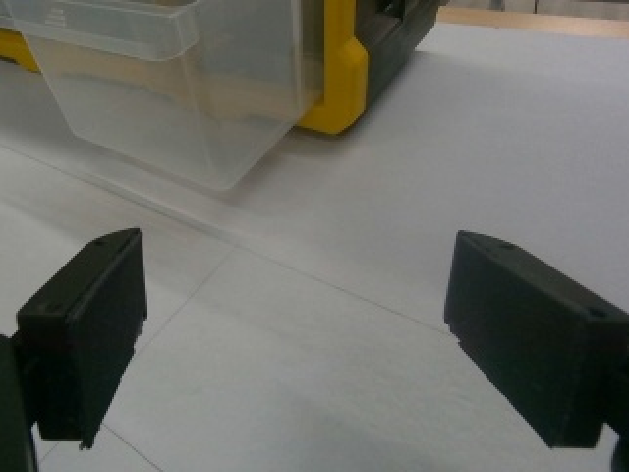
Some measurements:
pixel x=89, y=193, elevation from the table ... 0 mm
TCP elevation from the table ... 62 mm
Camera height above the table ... 148 mm
